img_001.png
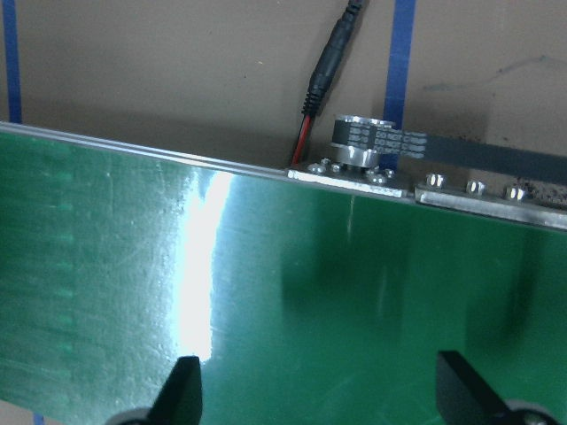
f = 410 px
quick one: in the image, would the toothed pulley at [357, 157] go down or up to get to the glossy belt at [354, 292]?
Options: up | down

down

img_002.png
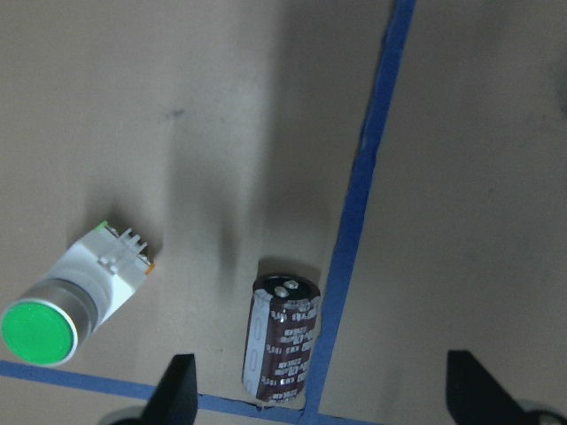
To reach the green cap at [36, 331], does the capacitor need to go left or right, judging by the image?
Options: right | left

left

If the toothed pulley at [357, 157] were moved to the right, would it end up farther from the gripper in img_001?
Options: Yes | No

Yes

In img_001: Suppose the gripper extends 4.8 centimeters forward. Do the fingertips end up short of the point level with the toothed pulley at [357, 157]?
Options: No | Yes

No

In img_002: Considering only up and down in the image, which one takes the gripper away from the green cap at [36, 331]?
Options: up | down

down

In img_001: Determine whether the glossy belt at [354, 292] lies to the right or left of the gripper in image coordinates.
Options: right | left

right

